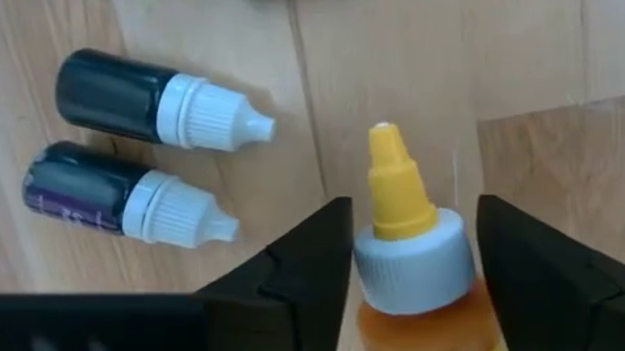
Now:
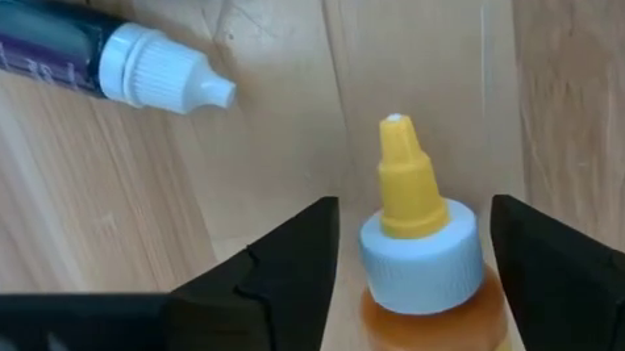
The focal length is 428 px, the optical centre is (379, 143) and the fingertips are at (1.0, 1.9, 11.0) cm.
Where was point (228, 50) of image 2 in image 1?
[235, 194]
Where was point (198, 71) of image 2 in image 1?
[209, 210]
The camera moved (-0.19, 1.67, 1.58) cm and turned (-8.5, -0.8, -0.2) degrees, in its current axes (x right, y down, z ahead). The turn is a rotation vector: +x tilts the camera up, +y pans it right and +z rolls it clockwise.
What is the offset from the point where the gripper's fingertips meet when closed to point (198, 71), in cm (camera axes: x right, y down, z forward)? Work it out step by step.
In image 1: (209, 210)
Lens distortion: small
Without the rotation = (209, 210) rotated by (8.5, 0.8, 0.2) degrees = (218, 145)
Shift in y = 145 − 71 = 74 px
Pixels from centre = 145 − 143 = 2 px
Depth = (focal length × move down − pixels from centre × move ahead) / shift = (428 × 1.67 − 2 × 1.58) / 74 = (714.76 − 3.16) / 74 = 711.6 / 74 = 9.6 cm
Right of the camera = (x − centre x) × depth / focal length = (198 − 379) × 9.6 / 428 = -4.1 cm
Down from the camera = (y − centre y) × depth / focal length = (71 − 143) × 9.6 / 428 = -1.6 cm
From the fingertips = (right, down, depth) − fingertips = (-4.1, -1.6, 9.6) − (1.0, 1.9, 11.0) = (-5.1, -3.5, -1.4) cm
Would the fingertips close on that exact spot? no
